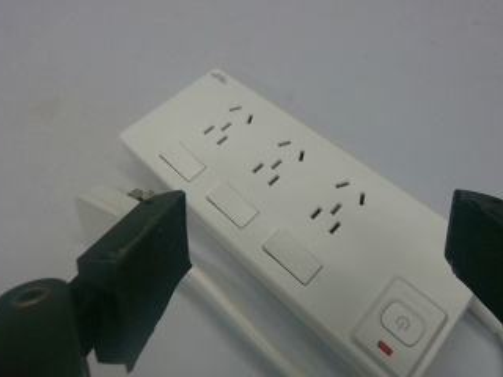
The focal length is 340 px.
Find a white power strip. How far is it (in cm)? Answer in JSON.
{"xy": [335, 239], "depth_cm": 17.5}
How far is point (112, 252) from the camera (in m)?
0.068
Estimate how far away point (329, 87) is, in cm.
26.6
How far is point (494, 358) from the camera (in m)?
0.167
